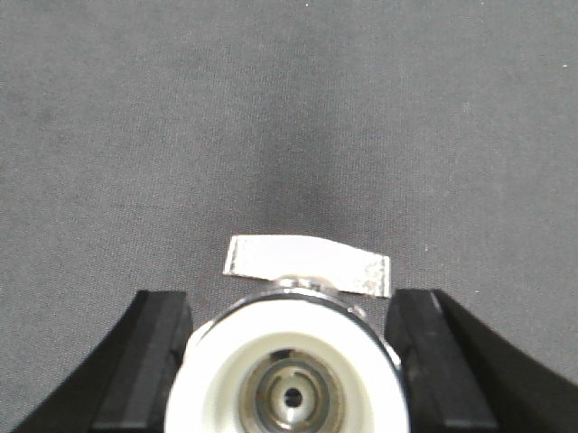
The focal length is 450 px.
Need to know if point x=314, y=26 is further from the camera than point x=129, y=264. (Y/N) Answer: Y
Need the closer of point x=480, y=321 and point x=52, y=201 to the camera. Tell me briefly. Answer: Going with point x=480, y=321.
Range to point x=384, y=150? Answer in cm. Tell me briefly. Answer: Somewhere near 37.2 centimeters.
At what distance from the camera does point x=178, y=223 appear? Answer in cm. Answer in a sentence. Answer: Its depth is about 34.4 centimeters.
Tell me the distance from the camera to point x=257, y=60. Answer in cm. Answer in a sentence. Answer: Point x=257, y=60 sits about 38.9 centimeters away.
